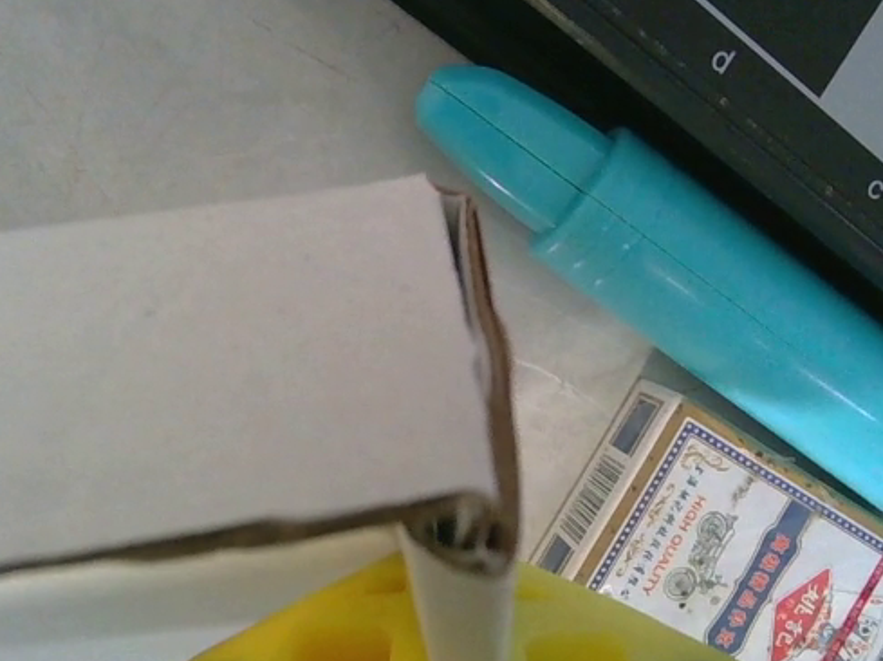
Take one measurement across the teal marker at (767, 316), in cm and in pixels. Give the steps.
Physical size ≈ 3.1 cm
Edges: (711, 388), (805, 268)
Size in pixels = √((805 − 711)² + (388 − 268)²) = 152 px
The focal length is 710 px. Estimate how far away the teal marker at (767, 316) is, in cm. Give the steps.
Distance from the camera = focal length × physical size / size in pixels = 710 × 3.1 / 152 = 14.5 cm
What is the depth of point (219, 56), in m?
0.144
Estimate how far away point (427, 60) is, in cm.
15.3
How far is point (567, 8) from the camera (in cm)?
11.7
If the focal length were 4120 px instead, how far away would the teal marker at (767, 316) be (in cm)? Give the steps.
Distance from the camera = focal length × physical size / size in pixels = 4120 × 3.1 / 152 = 84.0 cm
